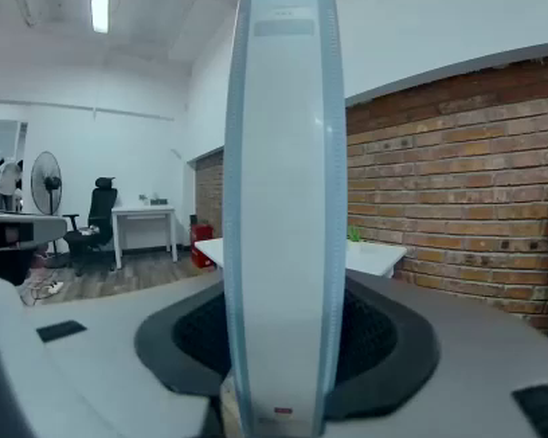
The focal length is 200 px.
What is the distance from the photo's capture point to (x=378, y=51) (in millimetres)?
598

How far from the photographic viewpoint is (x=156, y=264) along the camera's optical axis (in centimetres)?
267.0

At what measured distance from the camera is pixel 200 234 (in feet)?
8.580

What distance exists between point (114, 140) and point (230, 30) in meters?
2.302

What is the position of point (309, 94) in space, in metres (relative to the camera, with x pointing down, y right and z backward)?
(-0.043, 0.012, -0.061)

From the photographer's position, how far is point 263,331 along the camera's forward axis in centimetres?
7.7

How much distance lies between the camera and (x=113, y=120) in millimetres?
2423

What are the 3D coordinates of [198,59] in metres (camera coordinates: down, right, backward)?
(-2.467, -1.290, -2.530)

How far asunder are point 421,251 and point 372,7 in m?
1.138

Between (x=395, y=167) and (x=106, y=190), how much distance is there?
3227 millimetres

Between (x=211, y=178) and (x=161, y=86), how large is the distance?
6.407 ft

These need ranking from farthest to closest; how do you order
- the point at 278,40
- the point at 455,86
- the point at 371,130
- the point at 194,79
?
1. the point at 194,79
2. the point at 371,130
3. the point at 455,86
4. the point at 278,40

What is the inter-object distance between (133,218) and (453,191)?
331.9 cm

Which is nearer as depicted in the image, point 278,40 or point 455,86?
point 278,40

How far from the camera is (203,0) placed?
1.398 metres

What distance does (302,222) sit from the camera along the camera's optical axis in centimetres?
6.9

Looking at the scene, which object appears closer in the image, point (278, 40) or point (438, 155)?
point (278, 40)

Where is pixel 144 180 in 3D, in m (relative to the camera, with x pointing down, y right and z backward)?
(-0.512, -2.009, -2.846)

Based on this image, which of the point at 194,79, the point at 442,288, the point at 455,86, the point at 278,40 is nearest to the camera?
the point at 278,40

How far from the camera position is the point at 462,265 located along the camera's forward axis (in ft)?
2.056

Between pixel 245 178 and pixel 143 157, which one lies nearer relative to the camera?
pixel 245 178

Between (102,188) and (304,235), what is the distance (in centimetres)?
328.3

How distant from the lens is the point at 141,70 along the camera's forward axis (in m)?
2.460
